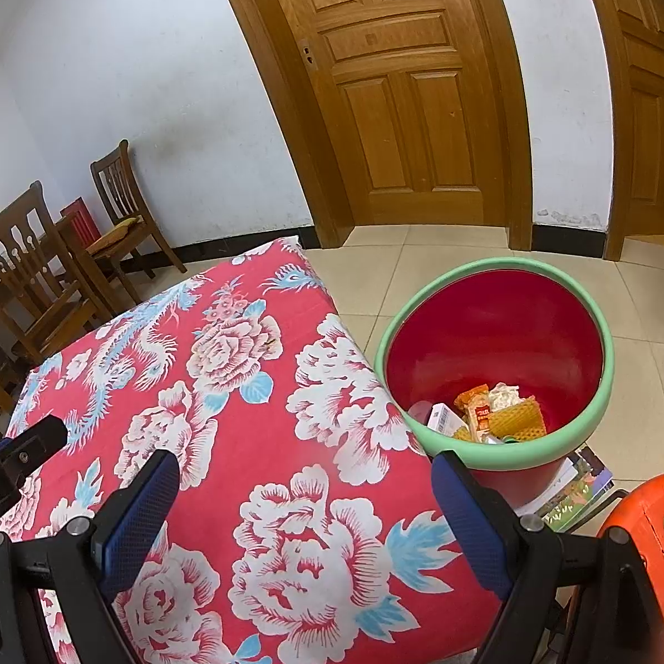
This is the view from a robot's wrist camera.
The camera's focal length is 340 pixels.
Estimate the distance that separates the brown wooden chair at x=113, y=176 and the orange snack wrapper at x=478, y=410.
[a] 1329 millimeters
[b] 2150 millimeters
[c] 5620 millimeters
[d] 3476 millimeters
b
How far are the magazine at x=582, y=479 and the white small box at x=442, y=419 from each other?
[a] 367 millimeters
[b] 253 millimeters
b
